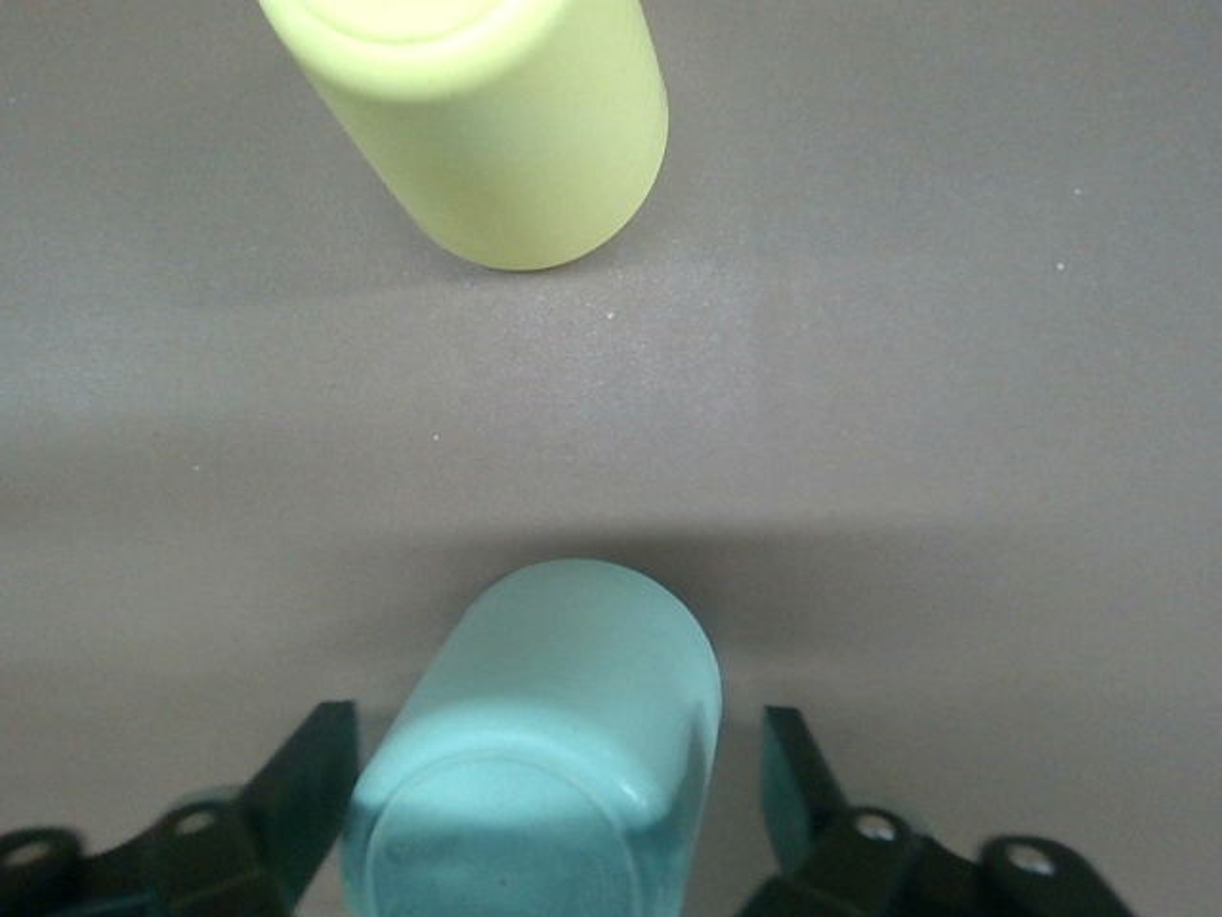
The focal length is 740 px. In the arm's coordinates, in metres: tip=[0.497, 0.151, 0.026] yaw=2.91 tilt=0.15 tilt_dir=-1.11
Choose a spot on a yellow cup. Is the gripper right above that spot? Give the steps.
Yellow cup: pixel (506, 115)
Spot straight below the gripper: (567, 730)
Gap right in the picture ≈ -0.003 m
Gap up in the picture ≈ 0.119 m
Picture right, in the arm's axes = (cos(yaw), sin(yaw)) = (cos(2.91), sin(2.91)) = (-0.973, 0.230)
Picture up, in the arm's axes = (-sin(yaw), cos(yaw)) = (-0.230, -0.973)
Move = gap right × picture right + gap up × picture up = -0.003 × (-0.973, 0.230) + 0.119 × (-0.230, -0.973) = (-0.024, -0.116) m
Goal = tip + move = (0.497, 0.151) + (-0.024, -0.116) = (0.473, 0.035) m
Length of the move = √((-0.024)² + (-0.116)²) = 0.118 m
Lined up (within 0.02 m)? 0.118 ≥ 0.02, so no
